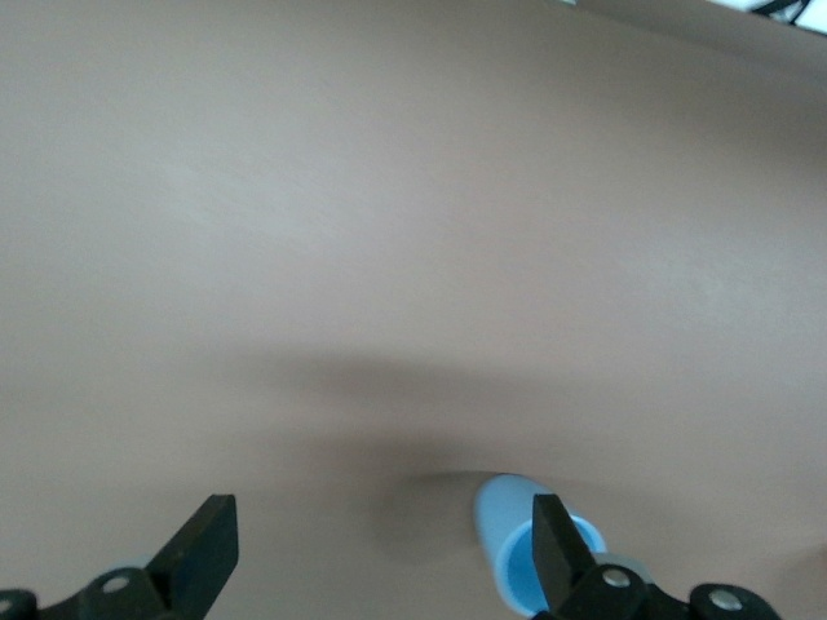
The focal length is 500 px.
The cup near (517, 537) — depth?
A) 15.1 centimeters
B) 6.9 centimeters
C) 33.1 centimeters
Answer: C) 33.1 centimeters
Would you need to slide right to line up with the cup near (517, 537)?
A) No
B) Yes
Answer: B) Yes
quick one: wrist camera frame, up or down for the fingers to point at the cup near (517, 537)
A) down
B) up
Answer: A) down
